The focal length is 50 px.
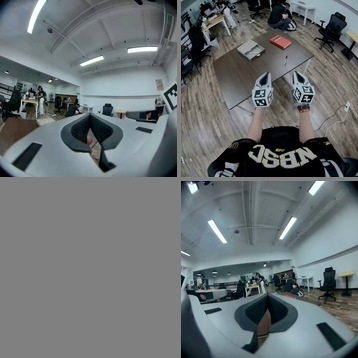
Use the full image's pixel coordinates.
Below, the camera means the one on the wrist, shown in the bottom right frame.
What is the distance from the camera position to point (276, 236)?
2.687 meters

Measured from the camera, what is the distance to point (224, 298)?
5.418 feet

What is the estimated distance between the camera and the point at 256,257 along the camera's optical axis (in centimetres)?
286.6

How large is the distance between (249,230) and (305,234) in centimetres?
281.3

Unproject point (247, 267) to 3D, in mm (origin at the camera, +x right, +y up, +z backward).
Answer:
(-2082, 213, -4786)

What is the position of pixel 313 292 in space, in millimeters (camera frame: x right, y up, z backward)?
(2001, -1061, -1872)

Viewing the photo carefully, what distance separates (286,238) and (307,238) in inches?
49.10

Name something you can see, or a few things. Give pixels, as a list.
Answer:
- red book [289,296]

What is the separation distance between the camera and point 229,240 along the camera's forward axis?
7.642ft

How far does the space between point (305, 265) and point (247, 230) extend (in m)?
3.493

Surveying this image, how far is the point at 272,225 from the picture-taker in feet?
6.180

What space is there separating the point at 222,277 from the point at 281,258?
562.0cm

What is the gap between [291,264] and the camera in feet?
11.354

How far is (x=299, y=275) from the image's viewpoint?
3.178 metres

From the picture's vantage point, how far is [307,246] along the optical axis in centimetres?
222.2

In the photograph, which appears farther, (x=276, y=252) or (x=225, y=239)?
(x=276, y=252)

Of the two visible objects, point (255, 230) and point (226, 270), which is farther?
point (226, 270)

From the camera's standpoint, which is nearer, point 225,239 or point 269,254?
point 225,239
